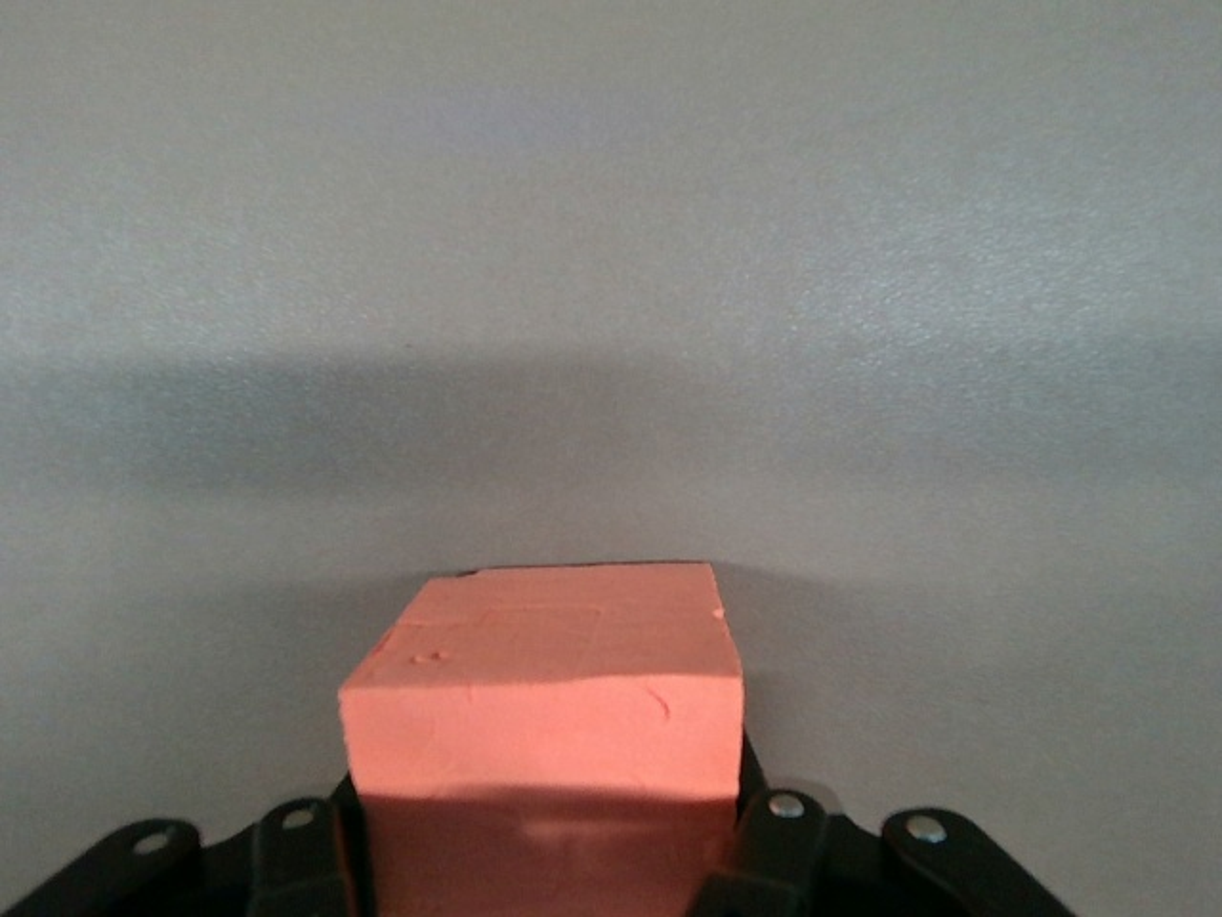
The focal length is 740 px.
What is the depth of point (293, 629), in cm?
17.2
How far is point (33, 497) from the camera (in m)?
0.17
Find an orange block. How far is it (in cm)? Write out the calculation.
Position in the image: (545, 715)
Edge pixels: (346, 740), (739, 740)
Apparent span = 739 - 346 = 393 px
Physical span: about 5.9 cm
Depth = focal length * physical span / apparent span = 740 * 5.9 / 393 = 11.1 cm
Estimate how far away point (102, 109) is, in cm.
15.7
